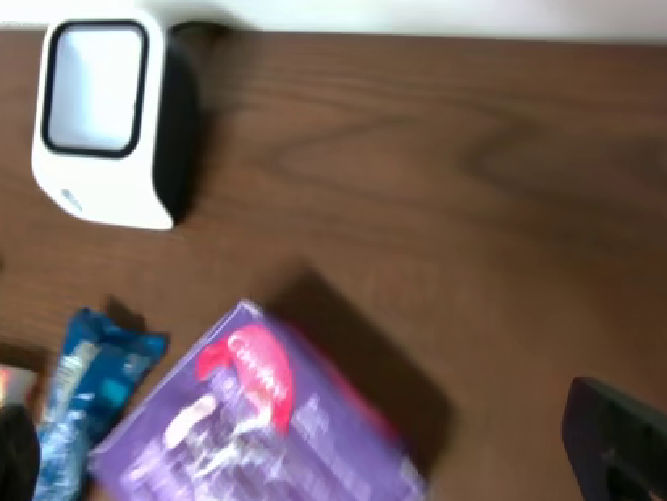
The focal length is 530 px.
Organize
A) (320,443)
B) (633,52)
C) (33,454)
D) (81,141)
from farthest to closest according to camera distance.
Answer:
(633,52), (81,141), (320,443), (33,454)

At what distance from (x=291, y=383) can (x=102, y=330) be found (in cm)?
13.9

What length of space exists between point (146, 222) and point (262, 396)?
0.511ft

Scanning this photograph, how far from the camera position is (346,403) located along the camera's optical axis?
24.7cm

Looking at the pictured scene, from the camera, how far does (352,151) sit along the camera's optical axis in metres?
0.342

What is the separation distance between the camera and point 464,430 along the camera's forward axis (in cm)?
28.3

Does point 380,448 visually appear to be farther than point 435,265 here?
No

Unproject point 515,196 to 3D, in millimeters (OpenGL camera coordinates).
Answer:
(106, 32, -317)

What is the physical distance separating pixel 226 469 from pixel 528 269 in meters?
0.193

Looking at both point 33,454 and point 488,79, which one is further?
point 488,79

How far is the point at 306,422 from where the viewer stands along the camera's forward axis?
0.781ft

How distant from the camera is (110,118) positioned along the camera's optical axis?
0.950ft

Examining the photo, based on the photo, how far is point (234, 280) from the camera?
1.077 feet

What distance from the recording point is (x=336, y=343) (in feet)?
1.006

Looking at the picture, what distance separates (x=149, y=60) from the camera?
287 mm

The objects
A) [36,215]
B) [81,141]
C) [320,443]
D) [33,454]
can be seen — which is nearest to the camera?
[33,454]

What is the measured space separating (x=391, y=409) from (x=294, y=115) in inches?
7.84

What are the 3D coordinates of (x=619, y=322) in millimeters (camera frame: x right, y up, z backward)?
(149, -38, -288)

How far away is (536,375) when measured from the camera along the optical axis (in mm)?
286

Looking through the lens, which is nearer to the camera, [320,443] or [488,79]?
[320,443]

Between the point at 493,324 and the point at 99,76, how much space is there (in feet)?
0.865

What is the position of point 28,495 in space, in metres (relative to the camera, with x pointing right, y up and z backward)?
(-0.051, -0.041, -0.083)

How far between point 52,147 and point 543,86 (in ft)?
0.988
